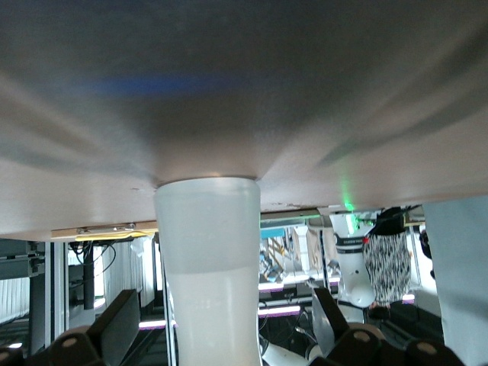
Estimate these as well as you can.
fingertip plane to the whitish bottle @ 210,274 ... 6 millimeters
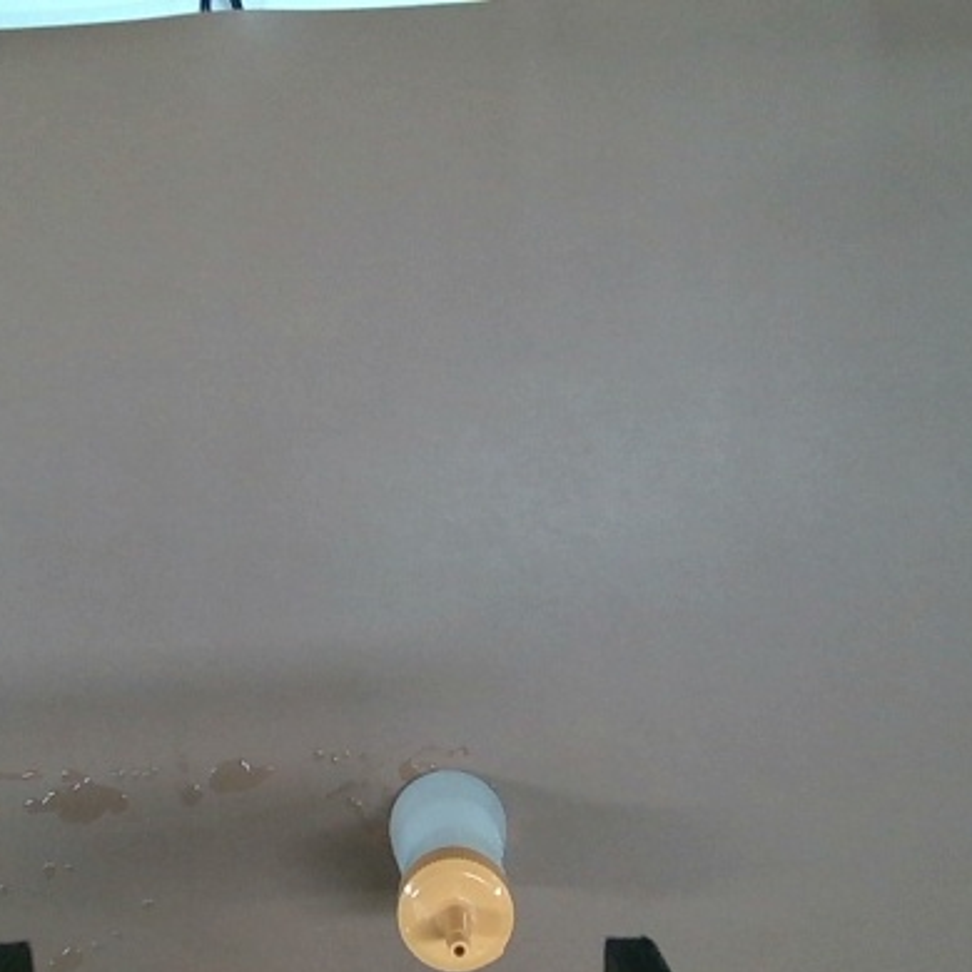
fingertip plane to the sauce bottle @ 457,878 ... 262 millimeters
